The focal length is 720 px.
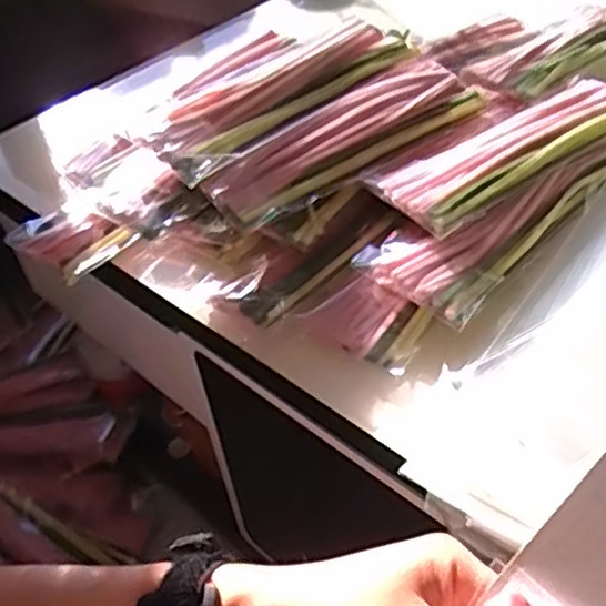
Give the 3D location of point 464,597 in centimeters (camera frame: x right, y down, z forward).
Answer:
(6.1, 11.2, 27.5)

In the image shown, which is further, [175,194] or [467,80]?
[467,80]

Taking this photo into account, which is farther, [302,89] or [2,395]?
[2,395]

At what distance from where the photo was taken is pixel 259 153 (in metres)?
0.610

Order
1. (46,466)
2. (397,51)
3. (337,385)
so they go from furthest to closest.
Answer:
(46,466) > (397,51) > (337,385)

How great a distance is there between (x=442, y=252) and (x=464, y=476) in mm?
187

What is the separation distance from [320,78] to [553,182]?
0.238m

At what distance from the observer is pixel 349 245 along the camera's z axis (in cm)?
62.3

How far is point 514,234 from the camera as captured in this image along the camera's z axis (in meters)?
0.594

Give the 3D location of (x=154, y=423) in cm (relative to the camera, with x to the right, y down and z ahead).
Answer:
(-21.5, 17.5, 105.4)

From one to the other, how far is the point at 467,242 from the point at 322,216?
126mm

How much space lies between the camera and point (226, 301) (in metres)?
0.593

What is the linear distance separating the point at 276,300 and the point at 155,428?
545 mm

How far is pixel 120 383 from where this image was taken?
1.071 metres

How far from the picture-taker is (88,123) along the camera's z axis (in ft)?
3.568

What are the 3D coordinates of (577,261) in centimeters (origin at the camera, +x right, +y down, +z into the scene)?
(22.2, -3.4, 58.1)

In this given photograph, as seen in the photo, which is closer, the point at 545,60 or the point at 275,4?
the point at 545,60

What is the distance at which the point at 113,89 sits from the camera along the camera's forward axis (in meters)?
1.049

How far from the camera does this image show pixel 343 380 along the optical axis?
533 mm

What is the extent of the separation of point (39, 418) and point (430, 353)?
746mm

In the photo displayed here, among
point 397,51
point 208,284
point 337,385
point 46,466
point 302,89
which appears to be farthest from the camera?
point 46,466

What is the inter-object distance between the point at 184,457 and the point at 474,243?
0.651 meters

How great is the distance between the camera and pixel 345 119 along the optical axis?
0.659 m
